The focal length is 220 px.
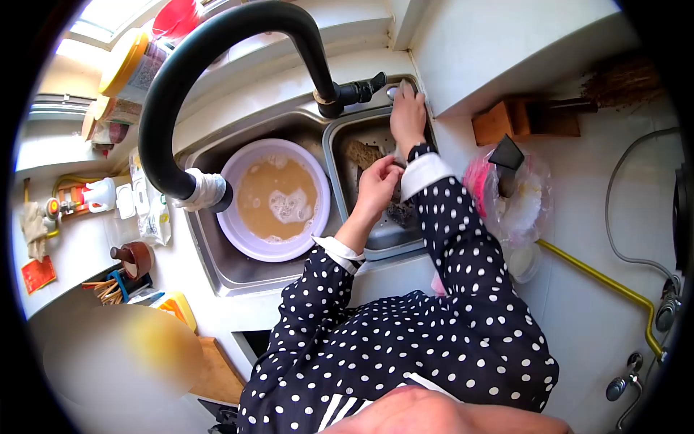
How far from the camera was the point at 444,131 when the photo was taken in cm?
40.9

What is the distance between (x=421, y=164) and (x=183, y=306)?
0.676 meters

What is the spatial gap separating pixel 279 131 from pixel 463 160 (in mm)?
450

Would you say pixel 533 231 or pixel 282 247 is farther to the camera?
pixel 282 247

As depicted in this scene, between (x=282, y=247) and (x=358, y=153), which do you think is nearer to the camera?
(x=358, y=153)

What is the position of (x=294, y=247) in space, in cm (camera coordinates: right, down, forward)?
(-15.5, 7.2, 59.2)

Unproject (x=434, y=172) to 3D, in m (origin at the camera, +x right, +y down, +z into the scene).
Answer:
(0.132, -0.078, 0.329)

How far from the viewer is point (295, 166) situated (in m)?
0.592

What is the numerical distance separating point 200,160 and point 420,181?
0.527 meters

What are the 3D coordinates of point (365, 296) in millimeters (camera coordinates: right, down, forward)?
(32, 168, 477)

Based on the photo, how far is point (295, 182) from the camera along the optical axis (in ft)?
1.973

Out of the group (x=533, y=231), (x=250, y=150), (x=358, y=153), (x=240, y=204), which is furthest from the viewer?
(x=240, y=204)

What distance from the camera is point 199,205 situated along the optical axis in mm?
186

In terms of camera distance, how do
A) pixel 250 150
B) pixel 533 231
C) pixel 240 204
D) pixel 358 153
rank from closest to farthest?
pixel 533 231
pixel 358 153
pixel 250 150
pixel 240 204

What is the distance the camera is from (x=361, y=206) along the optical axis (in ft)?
1.131

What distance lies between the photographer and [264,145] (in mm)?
559

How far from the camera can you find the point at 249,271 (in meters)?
0.556

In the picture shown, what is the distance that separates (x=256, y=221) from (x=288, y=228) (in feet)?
0.336

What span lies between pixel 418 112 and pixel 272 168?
42.0cm

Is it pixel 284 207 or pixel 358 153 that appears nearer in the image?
pixel 358 153

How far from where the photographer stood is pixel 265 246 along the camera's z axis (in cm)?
58.4

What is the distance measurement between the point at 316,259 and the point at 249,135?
1.191 ft

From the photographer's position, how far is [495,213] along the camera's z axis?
11.37 inches
